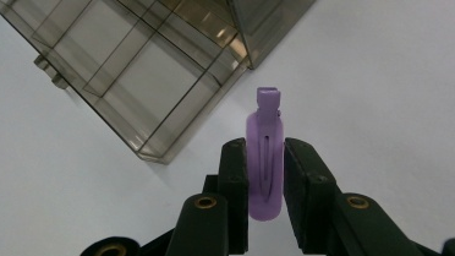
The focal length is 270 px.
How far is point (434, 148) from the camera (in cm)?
15.0
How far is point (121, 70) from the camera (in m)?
0.20
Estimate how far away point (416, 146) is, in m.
0.15
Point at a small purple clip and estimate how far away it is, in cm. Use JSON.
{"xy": [264, 136], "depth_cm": 9.0}
